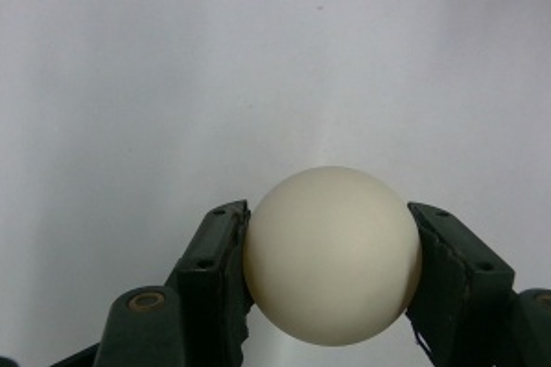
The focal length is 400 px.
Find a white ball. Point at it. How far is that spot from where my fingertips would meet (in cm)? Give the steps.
Where the fingertips would meet: pixel (323, 248), depth ≈ 11.4 cm
White ball: pixel (330, 251), depth ≈ 6.9 cm
Forward = object depth - fingertip depth = 6.9 - 11.4 = -4.5 cm
Right of the fingertips ≈ -0.3 cm
Down from the fingertips ≈ -0.2 cm
Distance = sqrt(forward^2 + right^2 + down^2) = sqrt((-4.5)^2 + (-0.3)^2 + (-0.2)^2) = 4.5 cm
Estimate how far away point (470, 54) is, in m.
0.18
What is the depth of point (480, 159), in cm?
18.4
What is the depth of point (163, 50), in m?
0.17
